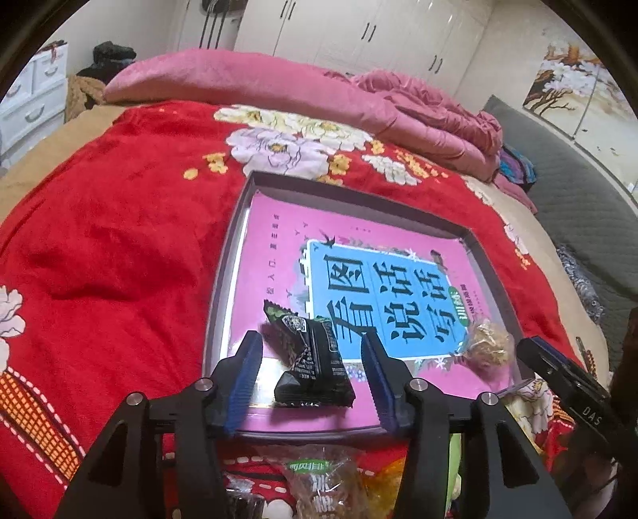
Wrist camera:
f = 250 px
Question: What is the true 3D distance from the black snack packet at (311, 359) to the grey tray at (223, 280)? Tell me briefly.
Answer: Roughly 0.077 m.

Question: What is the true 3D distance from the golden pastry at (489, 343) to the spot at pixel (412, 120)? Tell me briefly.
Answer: Roughly 0.627 m.

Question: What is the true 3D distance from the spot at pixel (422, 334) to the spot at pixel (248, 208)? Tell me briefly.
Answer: Roughly 0.194 m.

